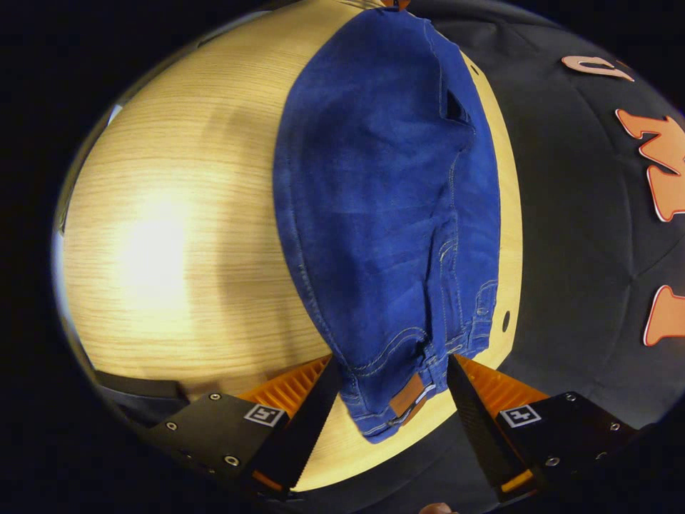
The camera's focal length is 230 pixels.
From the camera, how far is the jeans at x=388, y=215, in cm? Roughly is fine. ~16 cm.
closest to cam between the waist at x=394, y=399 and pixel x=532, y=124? The waist at x=394, y=399.
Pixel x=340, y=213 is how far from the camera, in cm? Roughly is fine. ~14 cm.
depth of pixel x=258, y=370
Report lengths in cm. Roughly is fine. ~11 cm.
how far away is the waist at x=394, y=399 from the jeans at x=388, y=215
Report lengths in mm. ~172 mm.
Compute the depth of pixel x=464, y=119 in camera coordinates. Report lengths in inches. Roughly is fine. ~8 in.
